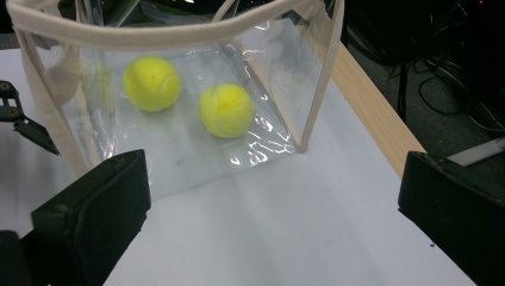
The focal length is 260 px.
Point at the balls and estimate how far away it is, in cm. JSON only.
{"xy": [151, 84], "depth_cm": 30.0}
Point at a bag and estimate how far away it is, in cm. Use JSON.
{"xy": [179, 148], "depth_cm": 32.1}
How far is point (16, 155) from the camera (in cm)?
28.3
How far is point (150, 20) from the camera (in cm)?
37.7
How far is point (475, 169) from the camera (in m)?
1.227
